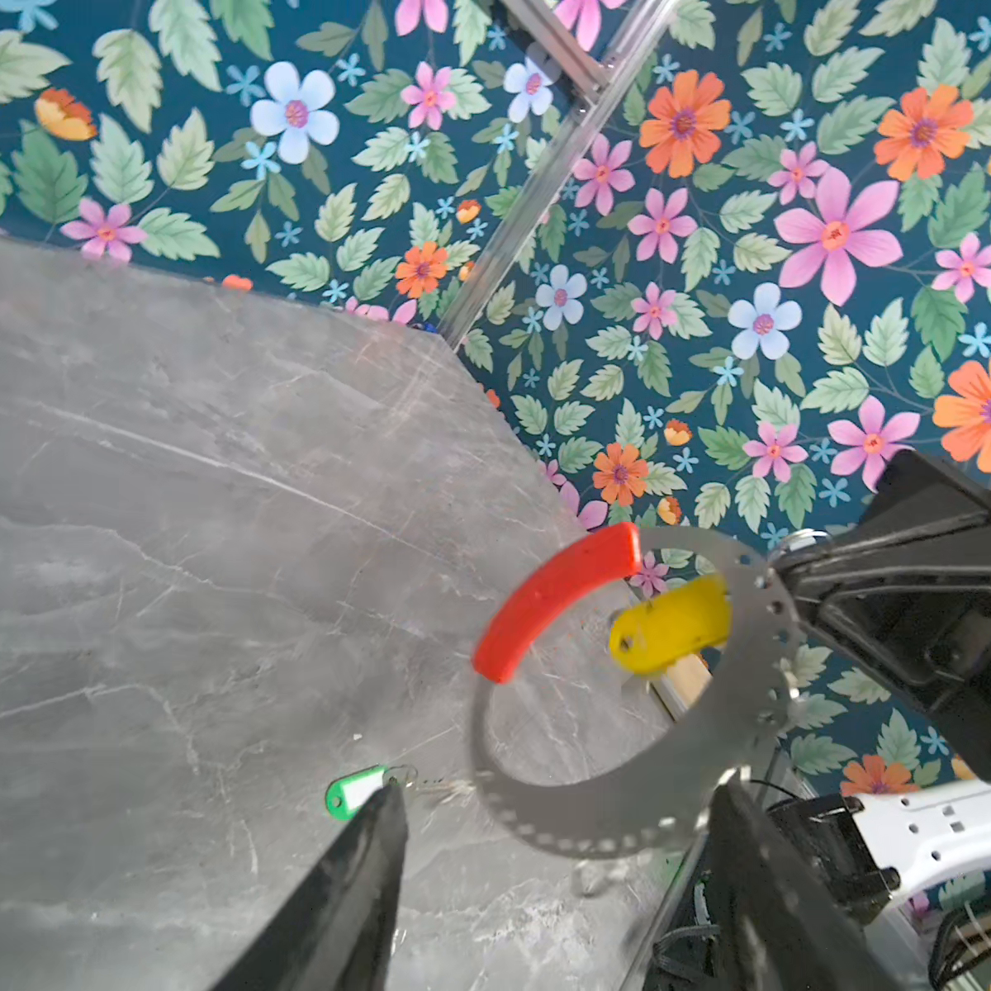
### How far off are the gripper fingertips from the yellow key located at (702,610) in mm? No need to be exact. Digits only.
93

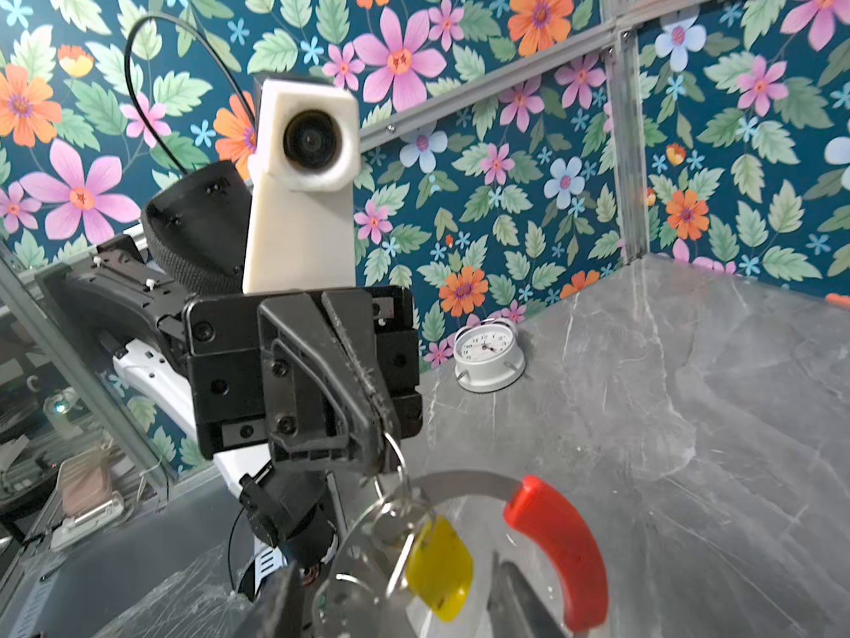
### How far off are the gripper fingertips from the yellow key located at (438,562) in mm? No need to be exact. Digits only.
26

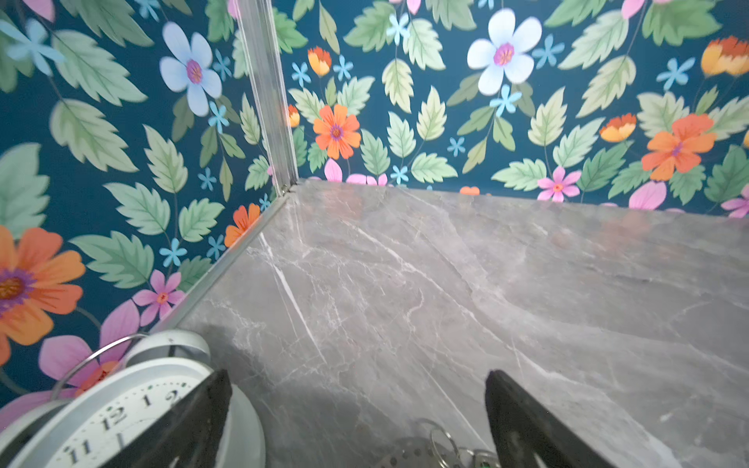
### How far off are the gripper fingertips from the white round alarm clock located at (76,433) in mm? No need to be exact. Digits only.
161

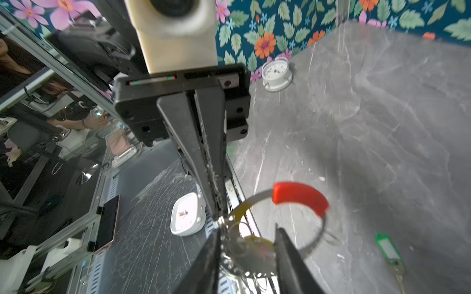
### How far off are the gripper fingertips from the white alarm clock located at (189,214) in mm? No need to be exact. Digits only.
388

